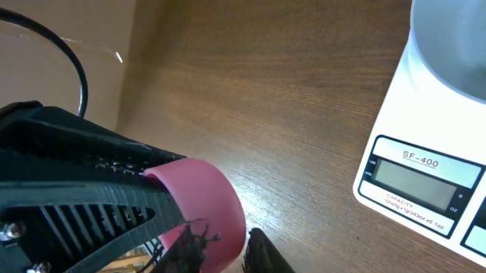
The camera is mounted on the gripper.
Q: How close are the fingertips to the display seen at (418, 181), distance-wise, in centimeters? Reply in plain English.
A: I estimate 17.4 centimeters.
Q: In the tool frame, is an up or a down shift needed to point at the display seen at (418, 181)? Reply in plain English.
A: Shift down.
